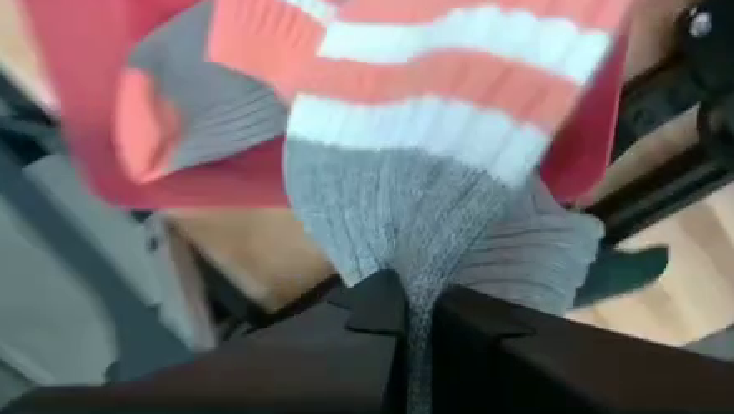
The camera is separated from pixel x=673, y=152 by 30.2 cm.
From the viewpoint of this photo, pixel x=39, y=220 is 29.4 cm away.
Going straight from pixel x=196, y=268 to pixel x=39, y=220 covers 10.1 cm.
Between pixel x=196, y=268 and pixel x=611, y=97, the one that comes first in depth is pixel x=611, y=97.
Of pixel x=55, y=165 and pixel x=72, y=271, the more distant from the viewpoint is pixel x=55, y=165.
